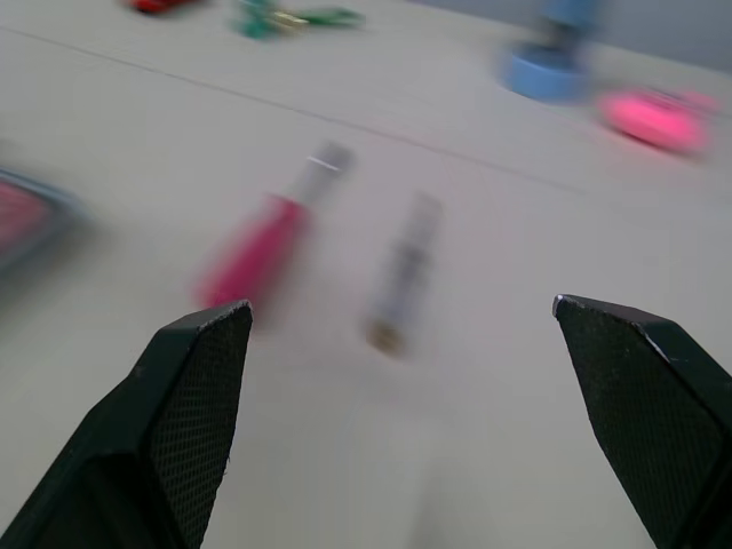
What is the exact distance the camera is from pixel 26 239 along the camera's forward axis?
8.41 inches

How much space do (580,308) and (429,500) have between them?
3.15 inches

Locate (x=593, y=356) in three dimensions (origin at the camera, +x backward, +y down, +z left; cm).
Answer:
(-8.7, 1.6, -4.4)

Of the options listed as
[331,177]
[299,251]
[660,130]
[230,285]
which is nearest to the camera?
[230,285]

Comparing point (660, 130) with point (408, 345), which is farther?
point (660, 130)

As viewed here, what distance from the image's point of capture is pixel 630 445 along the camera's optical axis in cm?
7.5

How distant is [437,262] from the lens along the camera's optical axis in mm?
248

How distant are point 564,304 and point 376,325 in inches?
4.89

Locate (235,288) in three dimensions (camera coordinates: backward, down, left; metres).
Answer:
(-0.206, 0.006, 0.060)

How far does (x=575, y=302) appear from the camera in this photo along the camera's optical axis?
92 millimetres

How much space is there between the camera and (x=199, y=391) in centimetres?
7.1

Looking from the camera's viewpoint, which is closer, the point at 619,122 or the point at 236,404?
the point at 236,404

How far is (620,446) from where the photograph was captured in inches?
3.06

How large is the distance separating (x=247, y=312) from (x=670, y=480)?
82mm

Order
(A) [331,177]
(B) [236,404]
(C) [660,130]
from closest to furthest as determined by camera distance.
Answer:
(B) [236,404] < (A) [331,177] < (C) [660,130]

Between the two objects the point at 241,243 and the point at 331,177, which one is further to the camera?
the point at 331,177

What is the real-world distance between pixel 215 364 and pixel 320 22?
0.520m

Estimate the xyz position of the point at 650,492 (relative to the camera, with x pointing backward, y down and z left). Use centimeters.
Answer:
(-7.0, 3.4, -4.4)

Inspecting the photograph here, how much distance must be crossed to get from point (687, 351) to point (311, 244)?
0.200m

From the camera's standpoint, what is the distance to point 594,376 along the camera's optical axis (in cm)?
8.6

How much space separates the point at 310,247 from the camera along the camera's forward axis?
0.247 m

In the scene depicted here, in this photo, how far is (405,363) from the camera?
20.0 cm

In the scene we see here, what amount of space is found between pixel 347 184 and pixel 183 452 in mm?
244
